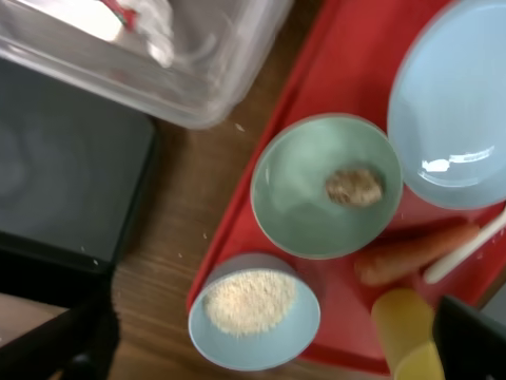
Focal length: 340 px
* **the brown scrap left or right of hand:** Right
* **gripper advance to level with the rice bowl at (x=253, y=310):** 186 mm
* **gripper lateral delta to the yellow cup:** Right by 123 mm
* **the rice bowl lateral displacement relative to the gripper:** Left by 22 mm
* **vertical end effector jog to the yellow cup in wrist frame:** Down by 183 mm
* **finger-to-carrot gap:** 267 mm
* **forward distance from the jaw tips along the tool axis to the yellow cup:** 154 mm
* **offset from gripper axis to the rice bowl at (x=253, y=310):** Left by 22 mm and down by 188 mm
